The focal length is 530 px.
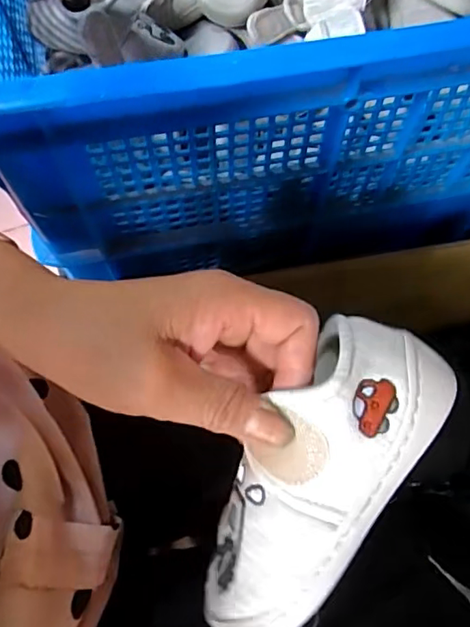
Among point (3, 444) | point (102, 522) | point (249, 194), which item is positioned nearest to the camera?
point (3, 444)

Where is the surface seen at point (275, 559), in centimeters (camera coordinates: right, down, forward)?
(1.7, 9.8, 23.2)

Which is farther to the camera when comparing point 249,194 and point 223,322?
point 249,194

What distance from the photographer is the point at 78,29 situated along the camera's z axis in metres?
0.46

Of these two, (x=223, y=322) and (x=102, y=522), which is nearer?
(x=223, y=322)

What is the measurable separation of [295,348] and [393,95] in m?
0.23

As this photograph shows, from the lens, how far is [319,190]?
465mm

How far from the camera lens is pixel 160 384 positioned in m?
0.20

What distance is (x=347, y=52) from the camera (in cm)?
29.8

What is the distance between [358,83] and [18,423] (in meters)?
0.31

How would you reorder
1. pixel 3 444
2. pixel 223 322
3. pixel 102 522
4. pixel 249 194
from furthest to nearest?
1. pixel 249 194
2. pixel 102 522
3. pixel 3 444
4. pixel 223 322

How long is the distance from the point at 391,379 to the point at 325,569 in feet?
0.26

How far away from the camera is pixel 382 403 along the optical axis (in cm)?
22.8

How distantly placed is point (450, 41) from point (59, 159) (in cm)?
25.7

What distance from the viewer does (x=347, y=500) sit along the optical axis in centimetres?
22.8

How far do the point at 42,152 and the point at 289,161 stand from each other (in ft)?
0.61

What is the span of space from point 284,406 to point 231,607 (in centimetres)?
8.9

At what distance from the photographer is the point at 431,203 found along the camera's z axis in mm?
514

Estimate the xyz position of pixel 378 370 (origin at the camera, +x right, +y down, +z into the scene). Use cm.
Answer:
(6.1, 2.2, 22.7)

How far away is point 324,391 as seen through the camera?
214 mm

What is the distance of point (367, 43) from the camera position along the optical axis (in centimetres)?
29.7

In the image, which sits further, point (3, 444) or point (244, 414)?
point (3, 444)

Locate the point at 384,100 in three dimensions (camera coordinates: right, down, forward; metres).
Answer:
(0.110, -0.157, 0.367)
